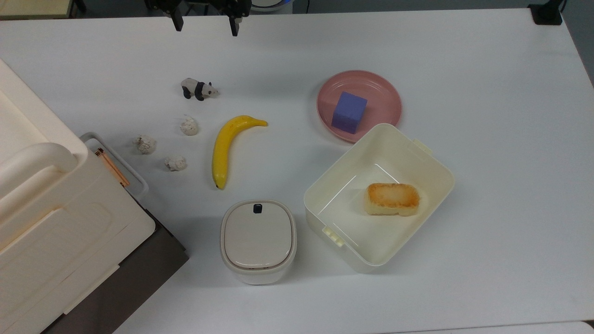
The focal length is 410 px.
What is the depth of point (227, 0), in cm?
61.0
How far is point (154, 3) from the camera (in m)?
0.617
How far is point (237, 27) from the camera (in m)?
0.644
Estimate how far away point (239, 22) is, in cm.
64.3
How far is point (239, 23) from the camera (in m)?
0.643
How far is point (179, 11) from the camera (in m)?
0.653
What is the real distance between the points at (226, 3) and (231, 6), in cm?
1.8
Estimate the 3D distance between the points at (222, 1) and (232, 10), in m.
0.021
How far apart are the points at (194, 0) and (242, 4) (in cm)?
7.2
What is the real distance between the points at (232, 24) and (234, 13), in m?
0.021
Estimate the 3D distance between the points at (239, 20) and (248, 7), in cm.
3.1
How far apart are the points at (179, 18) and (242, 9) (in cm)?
11.9
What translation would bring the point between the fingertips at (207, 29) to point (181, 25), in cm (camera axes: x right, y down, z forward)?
-4.2, -0.6, -0.3
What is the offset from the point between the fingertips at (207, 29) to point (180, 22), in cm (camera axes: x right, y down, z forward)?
-4.2, -0.9, -0.4
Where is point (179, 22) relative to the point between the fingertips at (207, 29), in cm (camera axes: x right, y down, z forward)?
-4.2, -0.8, -1.0
